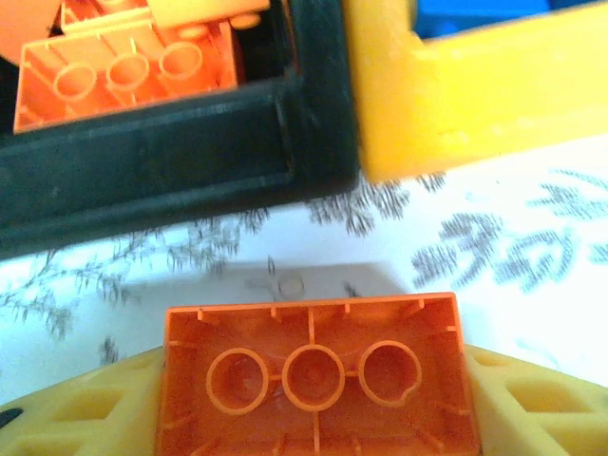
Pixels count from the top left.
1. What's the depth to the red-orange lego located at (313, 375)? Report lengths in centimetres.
approximately 9.0 cm
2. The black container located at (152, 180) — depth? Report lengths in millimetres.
approximately 80 mm
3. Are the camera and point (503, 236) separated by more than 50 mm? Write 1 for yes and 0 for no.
1
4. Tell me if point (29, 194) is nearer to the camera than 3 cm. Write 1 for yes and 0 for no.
0
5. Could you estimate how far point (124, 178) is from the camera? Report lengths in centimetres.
approximately 7.9 cm
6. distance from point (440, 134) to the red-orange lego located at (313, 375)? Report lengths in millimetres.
approximately 63 mm
